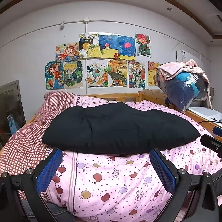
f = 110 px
**Question:** For this image, determine the depth of the surface at <61, 133>. I need it in centimeters. Answer in JSON.
**Answer:** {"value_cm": 23.3}

**Question:** For this image, determine the depth of the large black padded garment at <118, 128>. I need it in centimeters. Answer in JSON.
**Answer:** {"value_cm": 26.5}

**Question:** For this image, determine the depth of the red checked pillow at <29, 129>. I need it in centimeters. Answer in JSON.
**Answer:** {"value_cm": 31.7}

**Question:** For this image, determine the depth of the pink apple-print quilt at <116, 184>. I need it in centimeters. Answer in JSON.
**Answer:** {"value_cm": 18.0}

**Question:** For this image, determine the depth of the pink blanket at <180, 67>. I need it in centimeters. Answer in JSON.
**Answer:** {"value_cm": 67.4}

**Question:** For this image, determine the depth of the surface at <139, 62>. I need it in centimeters. Answer in JSON.
**Answer:** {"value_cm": 135.3}

**Question:** Estimate the distance that separates the pink apple-print quilt at <116, 184> and the pink blanket at <180, 67>. I need it in centimeters. Answer in JSON.
**Answer:** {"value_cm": 91.2}

